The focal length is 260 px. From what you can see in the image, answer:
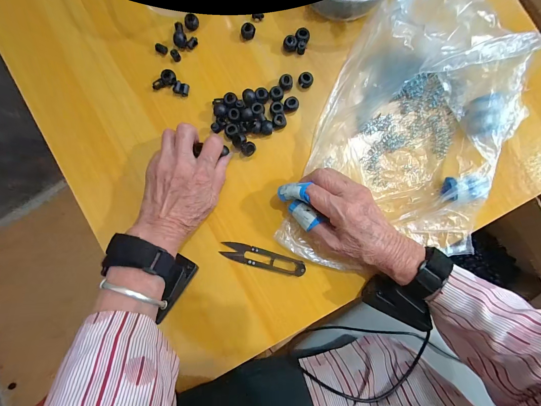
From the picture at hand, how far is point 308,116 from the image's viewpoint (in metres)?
0.317

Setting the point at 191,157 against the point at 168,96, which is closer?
the point at 191,157

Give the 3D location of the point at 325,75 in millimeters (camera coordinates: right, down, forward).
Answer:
(69, -158, 319)

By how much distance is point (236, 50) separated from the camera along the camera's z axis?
32.3cm

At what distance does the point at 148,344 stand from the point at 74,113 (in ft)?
0.966

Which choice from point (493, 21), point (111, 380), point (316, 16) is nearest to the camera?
point (111, 380)

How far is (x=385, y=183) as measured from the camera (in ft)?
1.016

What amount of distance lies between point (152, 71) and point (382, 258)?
0.352 m

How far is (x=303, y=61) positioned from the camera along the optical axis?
0.320 meters

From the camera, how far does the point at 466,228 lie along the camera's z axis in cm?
29.6

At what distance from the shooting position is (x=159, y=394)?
187 millimetres

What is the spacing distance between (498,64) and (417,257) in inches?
8.84

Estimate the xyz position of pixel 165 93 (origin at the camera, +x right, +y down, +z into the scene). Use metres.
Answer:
(-0.134, -0.139, 0.325)

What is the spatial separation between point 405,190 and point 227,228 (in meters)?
0.219

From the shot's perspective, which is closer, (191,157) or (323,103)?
(191,157)

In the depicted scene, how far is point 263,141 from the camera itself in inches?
12.58

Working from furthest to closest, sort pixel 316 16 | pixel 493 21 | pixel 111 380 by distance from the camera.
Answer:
pixel 316 16 → pixel 493 21 → pixel 111 380

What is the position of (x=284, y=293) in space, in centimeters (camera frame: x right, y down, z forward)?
(1.7, 11.0, 31.1)

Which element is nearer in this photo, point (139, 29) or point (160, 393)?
point (160, 393)

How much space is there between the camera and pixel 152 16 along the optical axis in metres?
0.326

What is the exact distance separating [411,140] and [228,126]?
0.724 feet

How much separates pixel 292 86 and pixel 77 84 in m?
0.272

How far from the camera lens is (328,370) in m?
0.328
